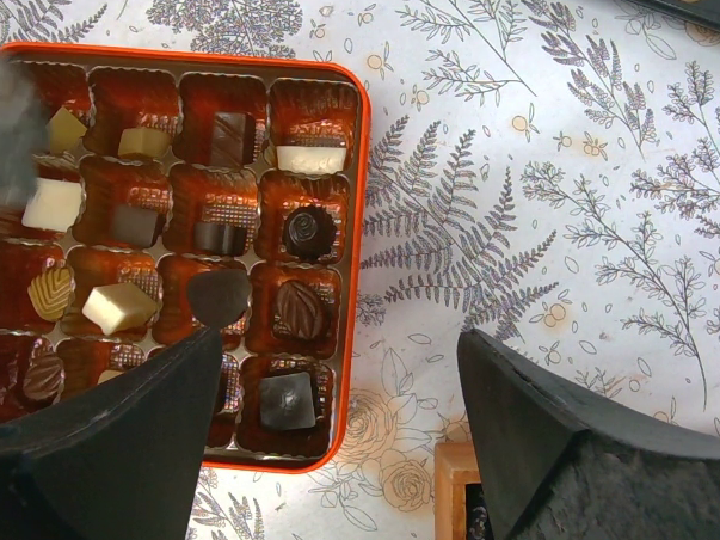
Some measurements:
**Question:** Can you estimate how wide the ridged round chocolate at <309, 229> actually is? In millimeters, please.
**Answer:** 27mm.

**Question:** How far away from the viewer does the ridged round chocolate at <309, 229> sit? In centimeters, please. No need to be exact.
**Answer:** 27cm.

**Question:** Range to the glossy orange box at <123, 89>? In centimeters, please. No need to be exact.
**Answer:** 26cm.

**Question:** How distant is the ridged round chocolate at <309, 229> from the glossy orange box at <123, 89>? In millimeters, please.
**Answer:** 117mm.

